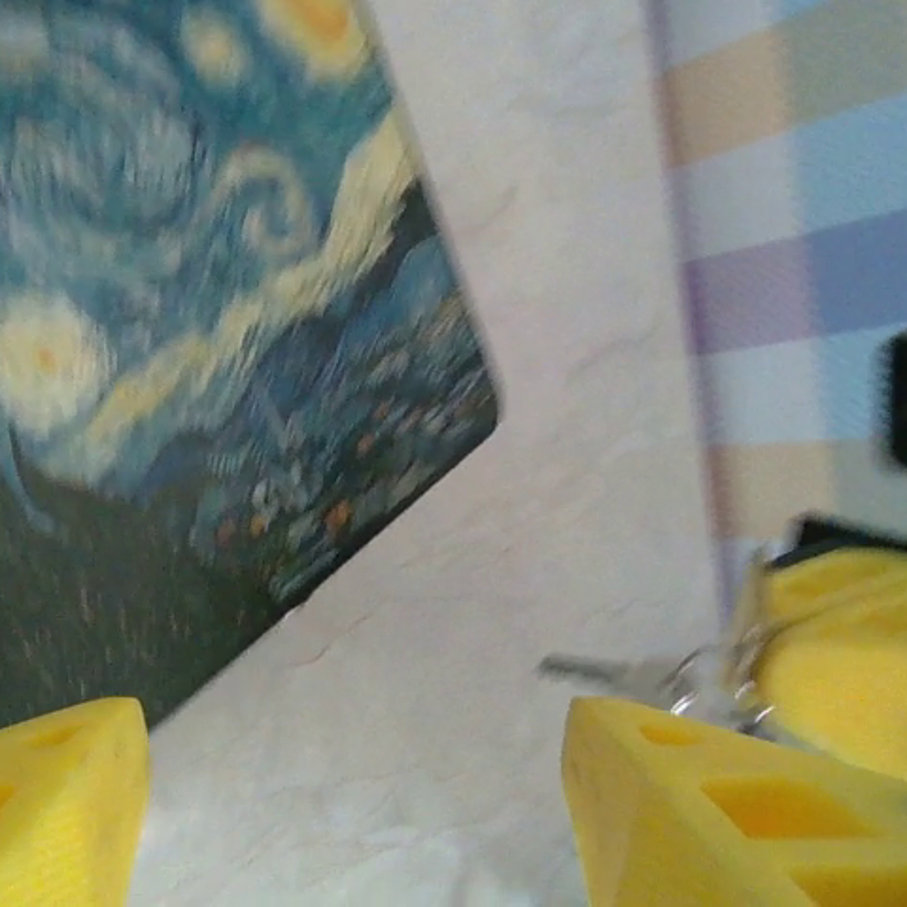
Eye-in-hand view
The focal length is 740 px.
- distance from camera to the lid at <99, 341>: 17 cm.
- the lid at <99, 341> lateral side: Left.
